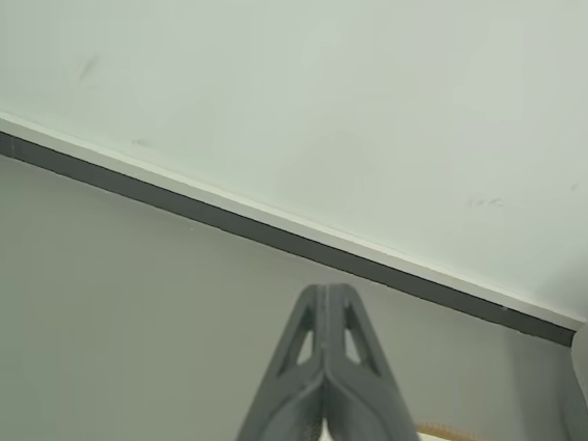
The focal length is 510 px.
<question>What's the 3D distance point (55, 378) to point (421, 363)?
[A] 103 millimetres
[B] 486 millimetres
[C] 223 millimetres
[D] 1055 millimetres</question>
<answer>B</answer>
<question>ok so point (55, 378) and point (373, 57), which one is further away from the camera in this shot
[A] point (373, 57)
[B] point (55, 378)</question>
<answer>A</answer>
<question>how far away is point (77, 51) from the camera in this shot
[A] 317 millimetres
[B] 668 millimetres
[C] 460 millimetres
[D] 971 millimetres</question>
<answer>B</answer>
